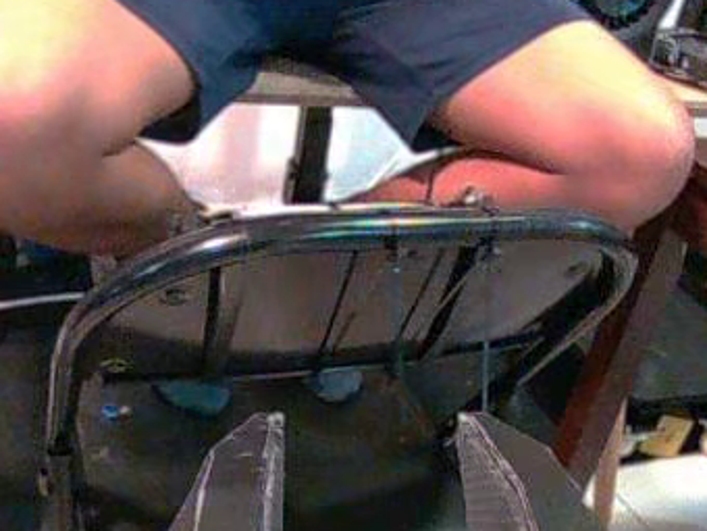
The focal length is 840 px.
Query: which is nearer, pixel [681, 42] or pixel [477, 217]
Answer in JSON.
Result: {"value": "pixel [477, 217]"}
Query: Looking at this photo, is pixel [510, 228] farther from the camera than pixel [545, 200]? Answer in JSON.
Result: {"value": false}
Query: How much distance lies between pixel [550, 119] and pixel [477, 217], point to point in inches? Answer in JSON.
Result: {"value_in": 6.9}
